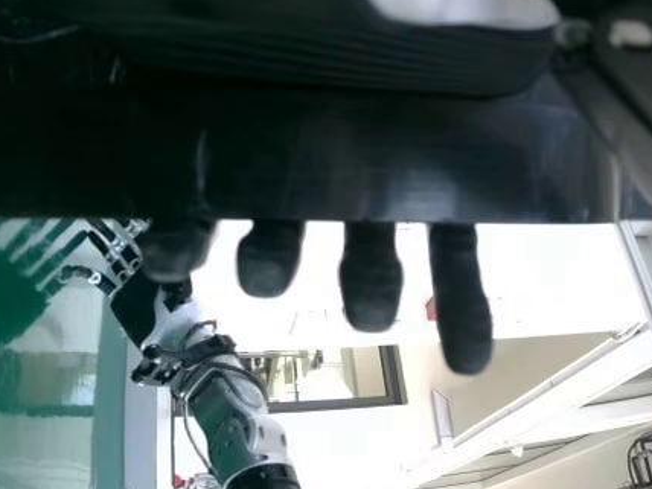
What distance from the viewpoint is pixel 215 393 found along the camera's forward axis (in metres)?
0.455

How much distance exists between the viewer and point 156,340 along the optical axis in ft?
1.665

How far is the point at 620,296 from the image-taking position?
1.887 m

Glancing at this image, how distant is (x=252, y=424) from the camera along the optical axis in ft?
1.437

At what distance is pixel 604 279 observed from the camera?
1.775m

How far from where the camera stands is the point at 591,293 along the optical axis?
1830 millimetres

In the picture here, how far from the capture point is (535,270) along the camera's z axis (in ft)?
5.470

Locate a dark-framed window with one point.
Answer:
(331, 377)

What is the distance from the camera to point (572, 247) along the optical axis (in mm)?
1596
